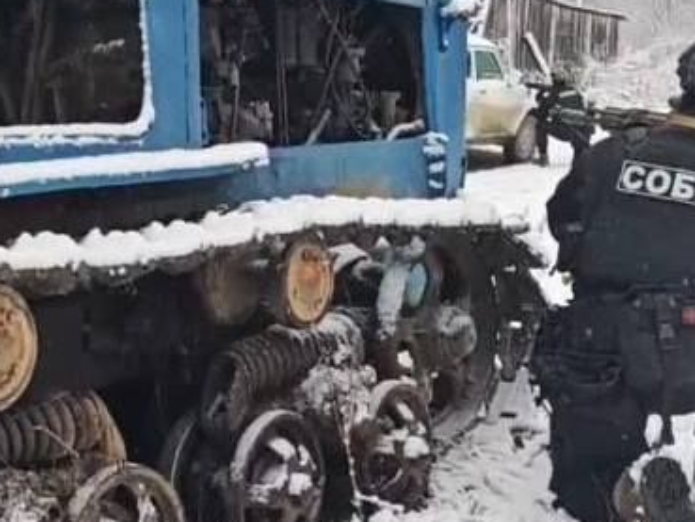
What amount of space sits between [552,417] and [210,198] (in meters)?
1.81

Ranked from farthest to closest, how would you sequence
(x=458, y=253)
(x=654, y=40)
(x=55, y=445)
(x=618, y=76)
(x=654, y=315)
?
1. (x=654, y=40)
2. (x=618, y=76)
3. (x=458, y=253)
4. (x=654, y=315)
5. (x=55, y=445)

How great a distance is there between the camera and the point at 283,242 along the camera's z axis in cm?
504

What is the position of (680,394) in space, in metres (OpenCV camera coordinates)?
(1.27, 0.51, 5.78)

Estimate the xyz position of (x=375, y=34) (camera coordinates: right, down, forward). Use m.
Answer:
(0.12, -0.98, 6.59)

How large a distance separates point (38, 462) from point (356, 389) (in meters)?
1.54

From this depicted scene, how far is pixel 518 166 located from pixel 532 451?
12.2 metres

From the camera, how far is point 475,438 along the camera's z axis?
6989mm

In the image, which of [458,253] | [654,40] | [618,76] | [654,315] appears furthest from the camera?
[654,40]

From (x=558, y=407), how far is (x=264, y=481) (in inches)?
54.0

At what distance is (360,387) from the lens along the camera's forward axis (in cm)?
573

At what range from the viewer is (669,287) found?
5.75 meters

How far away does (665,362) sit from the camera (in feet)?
18.7

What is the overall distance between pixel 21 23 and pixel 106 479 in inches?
62.2

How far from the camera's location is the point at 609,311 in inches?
230

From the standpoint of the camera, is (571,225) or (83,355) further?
(571,225)

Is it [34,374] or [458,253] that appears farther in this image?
[458,253]

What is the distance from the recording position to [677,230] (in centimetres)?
575

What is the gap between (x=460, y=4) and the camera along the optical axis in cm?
678

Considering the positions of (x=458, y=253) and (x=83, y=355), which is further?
(x=458, y=253)

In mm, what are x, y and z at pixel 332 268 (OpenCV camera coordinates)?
(-54, 27, 5444)

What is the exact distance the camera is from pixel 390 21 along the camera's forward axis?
6.59 metres

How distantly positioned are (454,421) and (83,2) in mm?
2984
